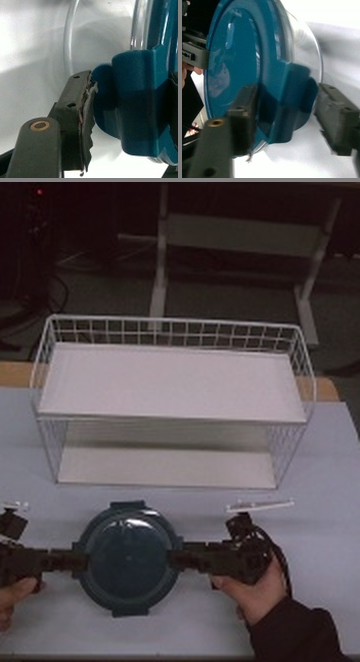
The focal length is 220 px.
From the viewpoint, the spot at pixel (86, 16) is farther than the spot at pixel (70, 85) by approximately 11.0 centimeters.
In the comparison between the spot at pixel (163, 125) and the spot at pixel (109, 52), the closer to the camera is the spot at pixel (163, 125).
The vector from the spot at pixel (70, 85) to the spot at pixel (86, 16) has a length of 12.8 centimeters.
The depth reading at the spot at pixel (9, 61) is 14.4 centimeters.
